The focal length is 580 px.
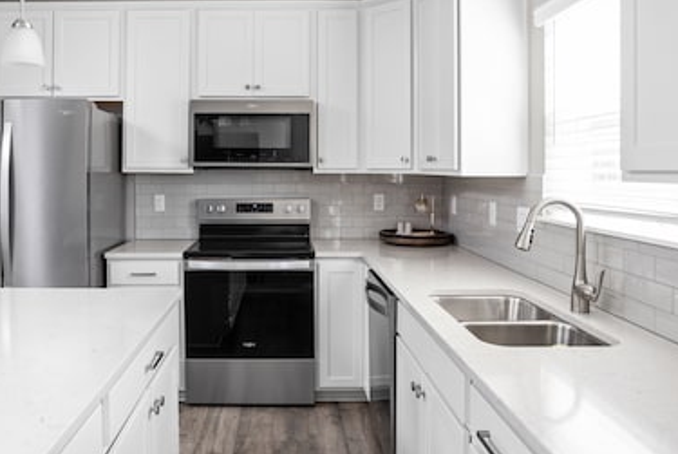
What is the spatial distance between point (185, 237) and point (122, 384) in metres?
2.50

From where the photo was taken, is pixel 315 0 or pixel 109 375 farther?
pixel 315 0

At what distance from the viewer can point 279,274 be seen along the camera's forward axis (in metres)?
3.23

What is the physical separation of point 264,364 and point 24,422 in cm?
236

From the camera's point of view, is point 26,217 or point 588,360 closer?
point 588,360

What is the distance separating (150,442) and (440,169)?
1765 mm

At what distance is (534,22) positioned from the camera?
96.8 inches

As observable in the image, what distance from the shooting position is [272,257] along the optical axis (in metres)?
3.23

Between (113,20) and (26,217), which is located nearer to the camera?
(26,217)

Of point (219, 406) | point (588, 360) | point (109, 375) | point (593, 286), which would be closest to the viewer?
point (109, 375)

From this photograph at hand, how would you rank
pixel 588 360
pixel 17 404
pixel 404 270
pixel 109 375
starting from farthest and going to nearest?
pixel 404 270, pixel 588 360, pixel 109 375, pixel 17 404

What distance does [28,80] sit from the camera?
11.0ft

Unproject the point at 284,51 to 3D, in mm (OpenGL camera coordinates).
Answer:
(-337, 1077, -3481)

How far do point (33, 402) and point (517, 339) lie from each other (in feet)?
4.86

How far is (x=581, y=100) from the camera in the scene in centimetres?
217

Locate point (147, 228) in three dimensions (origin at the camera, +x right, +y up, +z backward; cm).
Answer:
(-129, -1, -381)

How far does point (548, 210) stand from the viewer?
2.37 m

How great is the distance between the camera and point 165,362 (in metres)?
1.94

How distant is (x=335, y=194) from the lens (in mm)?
3873

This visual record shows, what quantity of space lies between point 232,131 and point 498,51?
158cm

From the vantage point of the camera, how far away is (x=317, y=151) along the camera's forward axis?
354cm

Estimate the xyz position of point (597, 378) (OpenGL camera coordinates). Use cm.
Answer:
(56, -33, -138)

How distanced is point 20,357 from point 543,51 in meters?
2.17
